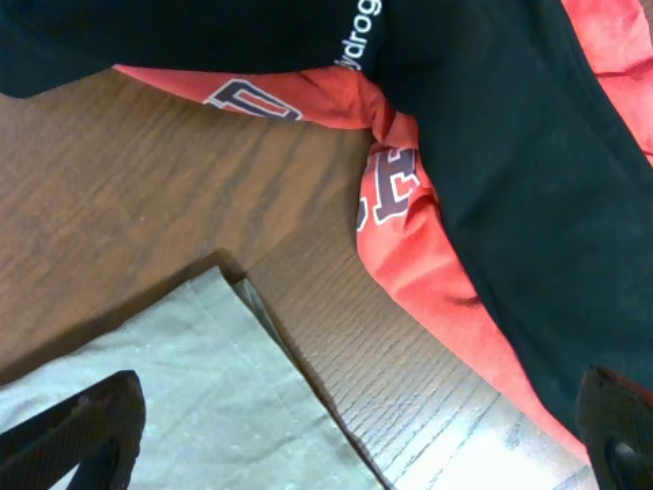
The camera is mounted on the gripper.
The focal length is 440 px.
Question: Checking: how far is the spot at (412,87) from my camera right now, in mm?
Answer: From where the picture was taken, the spot at (412,87) is about 209 millimetres away.

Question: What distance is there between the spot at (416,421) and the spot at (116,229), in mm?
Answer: The direct distance between the spot at (416,421) and the spot at (116,229) works out to 202 millimetres.

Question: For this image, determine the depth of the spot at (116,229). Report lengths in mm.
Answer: The spot at (116,229) has a depth from the camera of 255 millimetres.

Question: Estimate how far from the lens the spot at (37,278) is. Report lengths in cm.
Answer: The spot at (37,278) is at a depth of 25.6 centimetres.

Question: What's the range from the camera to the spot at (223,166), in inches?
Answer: The spot at (223,166) sits 10.0 inches from the camera.

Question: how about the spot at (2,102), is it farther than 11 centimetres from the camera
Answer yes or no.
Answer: yes

